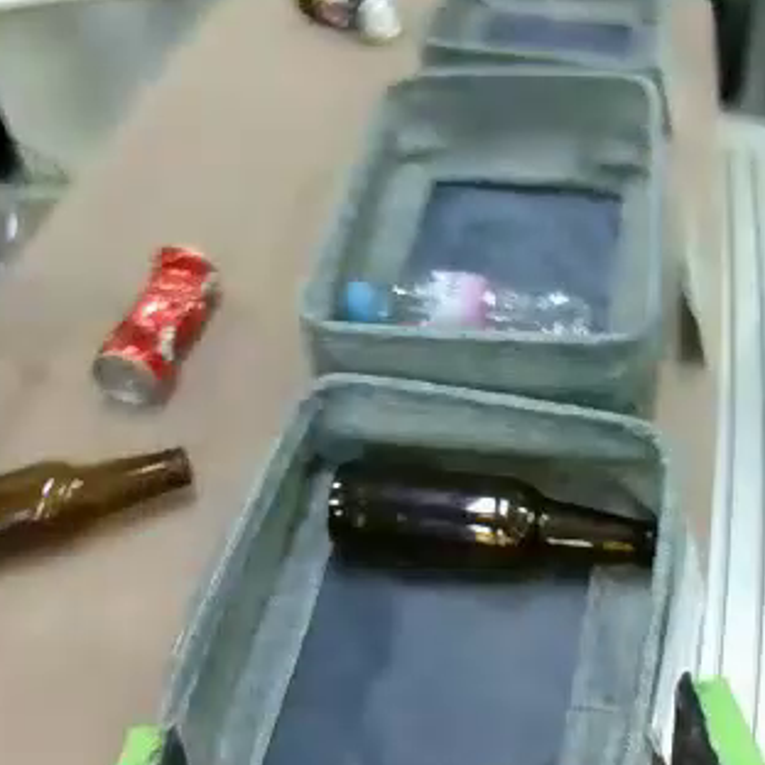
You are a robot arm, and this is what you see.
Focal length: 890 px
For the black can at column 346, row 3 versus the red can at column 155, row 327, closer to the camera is the red can.
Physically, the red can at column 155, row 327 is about 12.8 centimetres in length.
